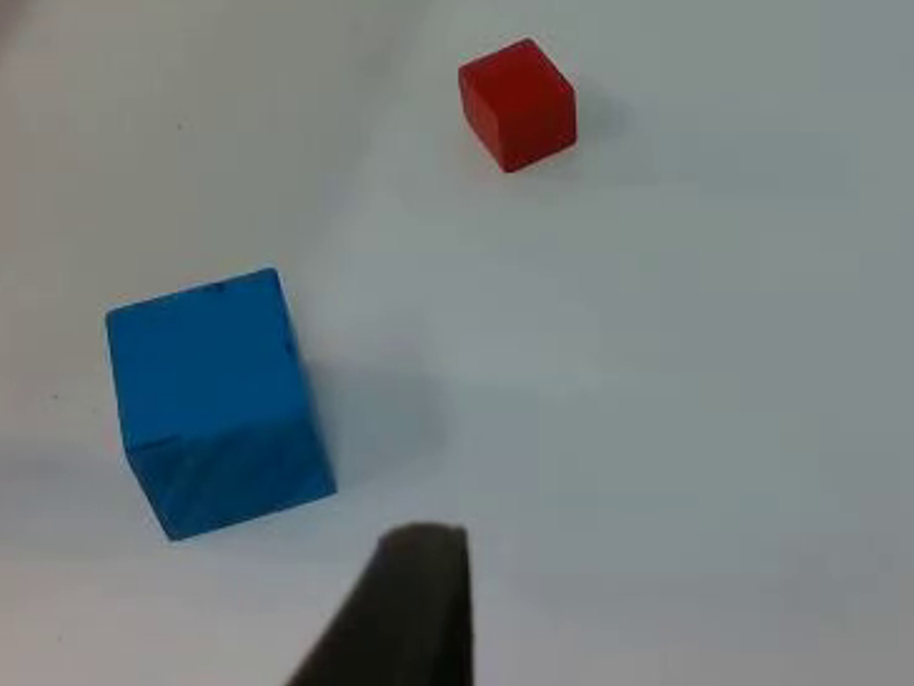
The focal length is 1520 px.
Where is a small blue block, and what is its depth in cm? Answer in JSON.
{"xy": [224, 446], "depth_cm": 40.4}
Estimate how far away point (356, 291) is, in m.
0.488
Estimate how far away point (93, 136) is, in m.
0.537
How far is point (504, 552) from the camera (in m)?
0.426
